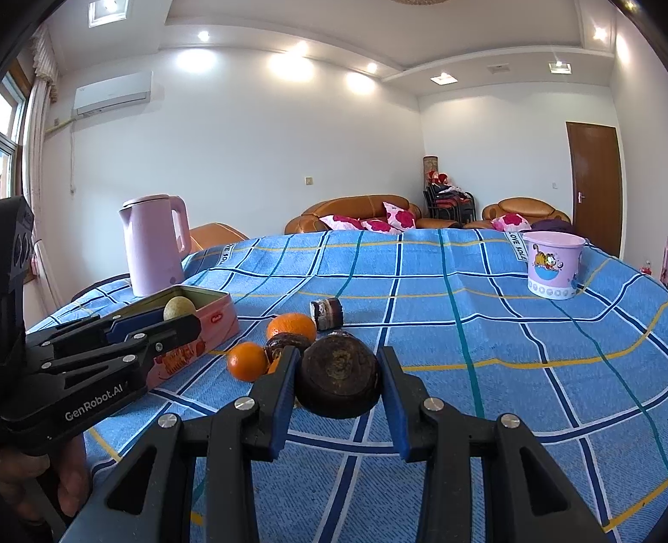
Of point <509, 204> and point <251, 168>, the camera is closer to point <251, 168>.
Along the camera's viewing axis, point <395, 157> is 3.7 m out.
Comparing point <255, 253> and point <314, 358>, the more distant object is point <255, 253>.
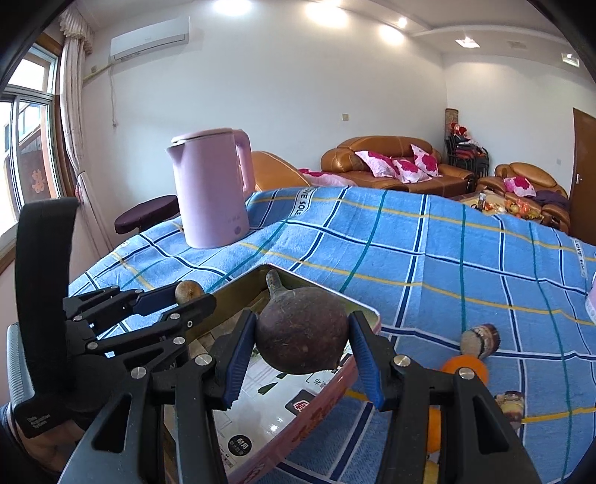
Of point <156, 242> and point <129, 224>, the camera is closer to point <156, 242>.
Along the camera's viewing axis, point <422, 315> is 0.2 m out.
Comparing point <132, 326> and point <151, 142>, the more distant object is point <151, 142>.
